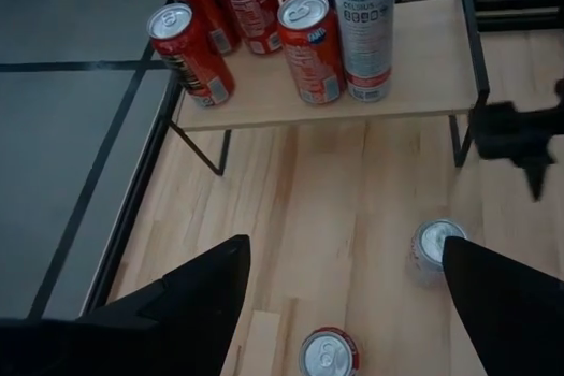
<question>Should a person facing the camera turn right to look at the shelf board near (434, 87)?</question>
<answer>no</answer>
<question>To centre the shelf board near (434, 87), which direction would be counterproductive to pan, left or right?</question>
<answer>left</answer>
